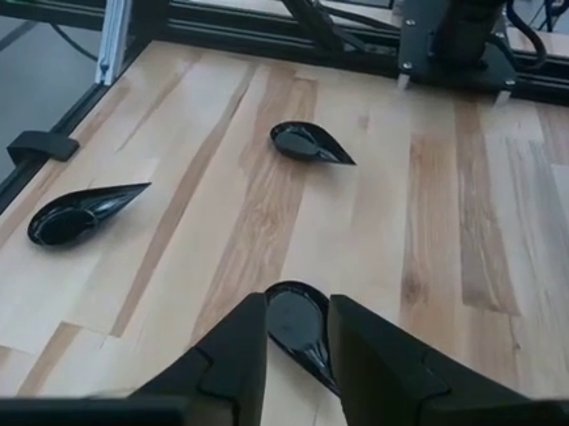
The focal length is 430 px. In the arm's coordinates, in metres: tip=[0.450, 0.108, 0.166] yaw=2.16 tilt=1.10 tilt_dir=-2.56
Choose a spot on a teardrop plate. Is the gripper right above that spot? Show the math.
Teardrop plate: at (295, 327)
Going straight down, the gripper lands: below the image
Error right in the image ≈ 0.017 m
Error up in the image ≈ 0.085 m
Image right, in the arm's axes = (cos(yaw), sin(yaw)) = (cos(2.16), sin(2.16)) = (-0.556, 0.831)
Image up, in the arm's axes = (-sin(yaw), cos(yaw)) = (-0.831, -0.556)
Move = error right × image right + error up × image up = 0.017 × (-0.556, 0.831) + 0.085 × (-0.831, -0.556) = (-0.080, -0.033) m
Target = tip + move = (0.450, 0.108) + (-0.080, -0.033) = (0.370, 0.075) m
Distance to move = √((-0.080)² + (-0.033)²) = 0.087 m
Lined up (within 0.02 m)? 0.087 ≥ 0.02, so no
